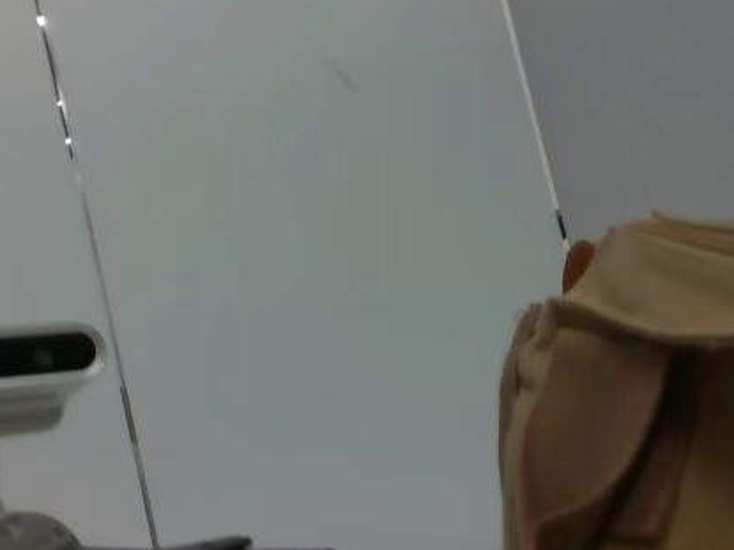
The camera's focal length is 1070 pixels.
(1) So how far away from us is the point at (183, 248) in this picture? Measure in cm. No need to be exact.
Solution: Roughly 84 centimeters from the viewpoint.
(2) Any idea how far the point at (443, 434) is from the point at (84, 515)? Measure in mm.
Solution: ~292 millimeters
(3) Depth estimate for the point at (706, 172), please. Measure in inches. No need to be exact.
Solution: About 31 inches.
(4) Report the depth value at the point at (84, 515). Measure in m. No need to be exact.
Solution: 0.80 meters or so.
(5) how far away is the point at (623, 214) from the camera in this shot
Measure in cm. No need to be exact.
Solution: About 87 centimeters from the camera.
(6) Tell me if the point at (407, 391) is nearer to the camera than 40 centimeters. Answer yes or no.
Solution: no
